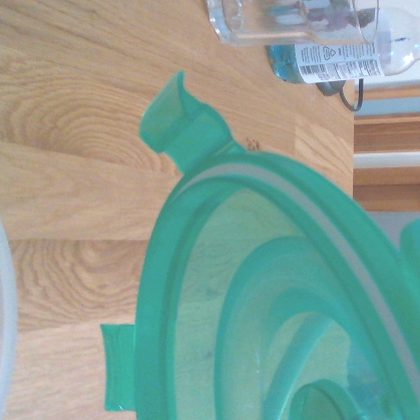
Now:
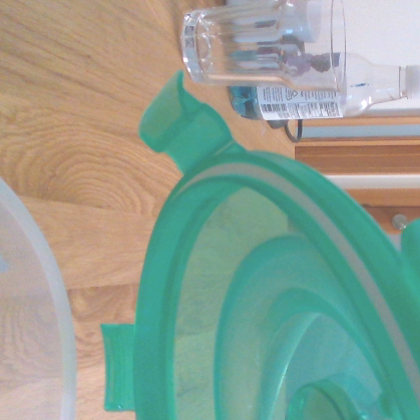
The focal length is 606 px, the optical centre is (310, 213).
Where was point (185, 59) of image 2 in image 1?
[212, 19]
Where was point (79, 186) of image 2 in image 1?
[86, 140]
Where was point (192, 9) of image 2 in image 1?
out of view
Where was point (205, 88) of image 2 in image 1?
[238, 50]
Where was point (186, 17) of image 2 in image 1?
out of view
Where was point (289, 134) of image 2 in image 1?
[346, 102]
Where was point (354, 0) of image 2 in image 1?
out of view
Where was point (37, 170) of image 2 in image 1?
[35, 121]
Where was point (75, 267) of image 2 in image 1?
[83, 218]
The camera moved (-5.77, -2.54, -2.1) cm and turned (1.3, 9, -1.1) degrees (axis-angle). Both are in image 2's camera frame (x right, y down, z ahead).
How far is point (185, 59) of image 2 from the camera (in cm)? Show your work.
In image 1: (212, 19)
Lens distortion: small
Corrected for the turn = (212, 19) rotated by (-1.3, -9, 1.1) degrees = (116, 24)
Shift in x = 116 - 185 = -69 px
Pixels from centre = 116 - 310 = -194 px
Depth = (focal length · move right - pixels from centre · move ahead) / shift = (606 · (-5.77) - (-194) · (-2.1)) / (-69) = (-3496.62 - 407.4) / (-69) = -3904.02 / (-69) = 56.6 cm
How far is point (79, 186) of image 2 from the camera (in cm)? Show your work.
In image 1: (86, 140)
Lens distortion: small
Corrected for the turn = (86, 140) rotated by (-1.3, -9, 1.1) degrees = (-28, 143)
Shift in x = -28 - 79 = -107 px
Pixels from centre = -28 - 310 = -338 px
Depth = (focal length · move right - pixels from centre · move ahead) / shift = (606 · (-5.77) - (-338) · (-2.1)) / (-107) = (-3496.62 - 709.8) / (-107) = -4206.42 / (-107) = 39.3 cm
